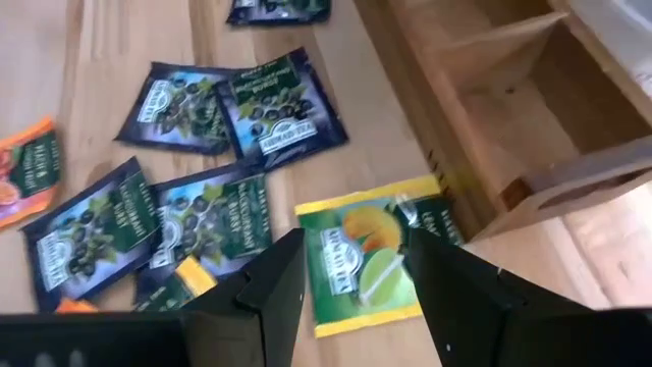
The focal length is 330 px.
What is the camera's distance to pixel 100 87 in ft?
0.756

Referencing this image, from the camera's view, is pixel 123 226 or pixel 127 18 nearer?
pixel 123 226

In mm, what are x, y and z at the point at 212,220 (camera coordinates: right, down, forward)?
(-65, 20, 178)

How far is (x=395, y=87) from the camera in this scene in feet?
0.654

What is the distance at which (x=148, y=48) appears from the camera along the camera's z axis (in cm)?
24.2

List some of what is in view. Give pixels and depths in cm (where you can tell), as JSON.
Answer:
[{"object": "wooden tray", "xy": [489, 133]}, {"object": "yellow-green sachet", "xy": [382, 254], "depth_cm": 16.3}]

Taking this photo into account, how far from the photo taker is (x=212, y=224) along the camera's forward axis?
17.7 centimetres

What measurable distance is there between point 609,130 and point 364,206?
0.377 ft

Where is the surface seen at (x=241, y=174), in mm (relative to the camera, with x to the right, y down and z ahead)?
(-52, -5, 187)

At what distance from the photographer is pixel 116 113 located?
0.717ft

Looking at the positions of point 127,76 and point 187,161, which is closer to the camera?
point 187,161

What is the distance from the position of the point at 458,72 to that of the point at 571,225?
9.4 centimetres

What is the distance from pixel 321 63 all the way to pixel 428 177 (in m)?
0.105

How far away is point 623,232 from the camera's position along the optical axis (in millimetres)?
155

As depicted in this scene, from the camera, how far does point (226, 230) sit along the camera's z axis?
0.175 metres

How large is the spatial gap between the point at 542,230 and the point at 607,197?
32 millimetres

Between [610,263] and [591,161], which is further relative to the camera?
[610,263]

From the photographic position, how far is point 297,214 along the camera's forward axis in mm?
177
